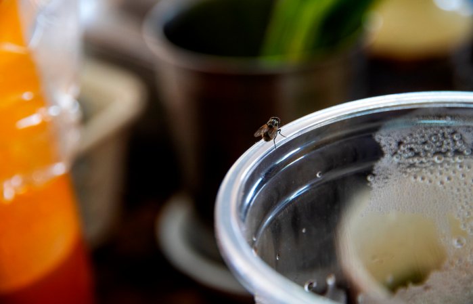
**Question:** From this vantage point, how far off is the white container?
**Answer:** Roughly 42.4 cm.

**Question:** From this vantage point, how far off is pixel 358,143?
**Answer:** Roughly 27.6 cm.

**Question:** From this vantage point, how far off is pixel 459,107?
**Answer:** Roughly 27.3 cm.

